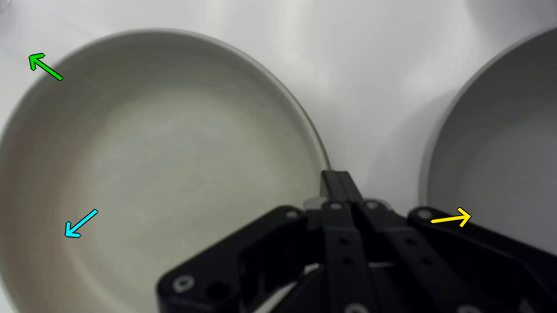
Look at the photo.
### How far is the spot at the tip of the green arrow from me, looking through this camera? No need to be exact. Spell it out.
Eleven inches.

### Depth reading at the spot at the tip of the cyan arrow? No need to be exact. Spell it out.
Nine inches.

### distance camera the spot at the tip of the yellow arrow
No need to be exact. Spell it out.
Eight inches.

